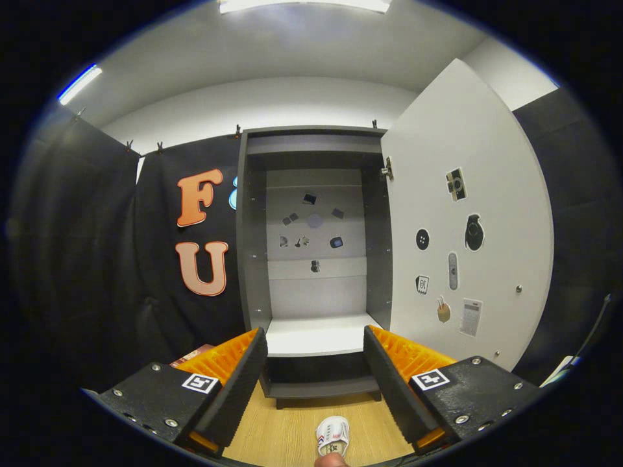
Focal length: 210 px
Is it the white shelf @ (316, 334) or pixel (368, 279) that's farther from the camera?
Pixel (368, 279).
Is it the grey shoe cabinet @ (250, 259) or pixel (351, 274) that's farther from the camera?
Pixel (351, 274).
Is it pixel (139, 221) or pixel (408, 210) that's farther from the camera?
Pixel (139, 221).
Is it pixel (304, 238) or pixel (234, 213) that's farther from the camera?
Pixel (234, 213).
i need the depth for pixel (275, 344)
About 47.2 cm.
